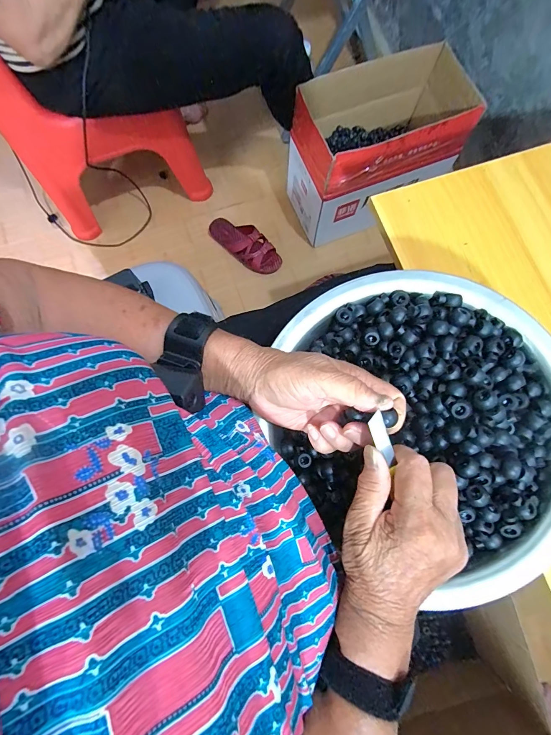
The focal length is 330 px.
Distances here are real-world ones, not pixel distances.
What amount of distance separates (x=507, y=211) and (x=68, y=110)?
82.7cm

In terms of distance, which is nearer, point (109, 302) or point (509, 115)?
point (109, 302)

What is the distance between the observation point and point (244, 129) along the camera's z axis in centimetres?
107.7

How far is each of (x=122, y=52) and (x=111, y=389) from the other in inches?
31.07

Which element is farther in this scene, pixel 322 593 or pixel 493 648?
pixel 493 648

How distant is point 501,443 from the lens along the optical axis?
0.896ft

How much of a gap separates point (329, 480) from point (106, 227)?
100.2cm

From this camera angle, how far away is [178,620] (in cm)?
13.9

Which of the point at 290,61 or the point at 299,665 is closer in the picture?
the point at 299,665

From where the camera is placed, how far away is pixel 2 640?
4.45 inches

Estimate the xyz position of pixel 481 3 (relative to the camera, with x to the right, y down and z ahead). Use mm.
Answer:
(501, -880, 798)

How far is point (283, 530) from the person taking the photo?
22.5 cm

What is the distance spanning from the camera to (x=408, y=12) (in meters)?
1.038

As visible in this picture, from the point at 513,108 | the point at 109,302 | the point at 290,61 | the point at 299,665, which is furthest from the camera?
the point at 513,108

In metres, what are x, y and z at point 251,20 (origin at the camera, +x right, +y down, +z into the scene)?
(-0.043, -0.641, 0.619)

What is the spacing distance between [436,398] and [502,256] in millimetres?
261

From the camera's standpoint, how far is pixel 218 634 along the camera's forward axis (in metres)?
0.155

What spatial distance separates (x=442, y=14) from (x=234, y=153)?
68.5cm

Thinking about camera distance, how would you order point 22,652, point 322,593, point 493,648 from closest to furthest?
point 22,652
point 322,593
point 493,648

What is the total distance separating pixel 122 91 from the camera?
0.685m

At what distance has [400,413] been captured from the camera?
25.5 centimetres

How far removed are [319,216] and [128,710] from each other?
910mm

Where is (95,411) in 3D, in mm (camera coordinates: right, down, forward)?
(-89, 22, 165)
